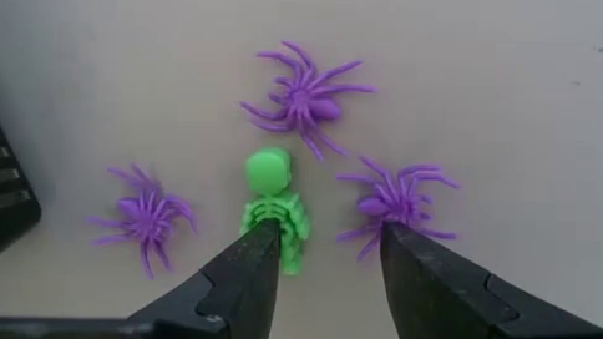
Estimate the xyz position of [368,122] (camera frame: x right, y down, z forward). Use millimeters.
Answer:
(19, -13, 117)

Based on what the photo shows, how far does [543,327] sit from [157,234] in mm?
105

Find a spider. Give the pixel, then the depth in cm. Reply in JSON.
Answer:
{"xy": [395, 196], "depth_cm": 11.7}

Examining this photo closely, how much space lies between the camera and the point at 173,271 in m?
0.13

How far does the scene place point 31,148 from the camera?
12.5cm

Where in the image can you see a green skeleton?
[283,247]

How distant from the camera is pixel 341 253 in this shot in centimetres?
12.4

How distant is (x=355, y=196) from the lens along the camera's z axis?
4.75 inches

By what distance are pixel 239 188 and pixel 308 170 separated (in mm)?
22

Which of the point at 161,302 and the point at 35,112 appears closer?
the point at 161,302

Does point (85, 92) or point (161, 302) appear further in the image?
point (85, 92)

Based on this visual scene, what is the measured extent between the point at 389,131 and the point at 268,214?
0.04m

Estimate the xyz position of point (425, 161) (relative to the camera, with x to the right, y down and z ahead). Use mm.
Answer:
(35, -2, 118)

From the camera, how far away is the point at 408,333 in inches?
3.35

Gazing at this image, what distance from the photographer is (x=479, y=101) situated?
0.372 feet

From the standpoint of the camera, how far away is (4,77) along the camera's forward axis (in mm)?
121

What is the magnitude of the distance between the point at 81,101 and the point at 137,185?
3.1 cm

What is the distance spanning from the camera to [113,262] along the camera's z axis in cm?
13.0

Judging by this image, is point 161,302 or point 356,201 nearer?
point 161,302
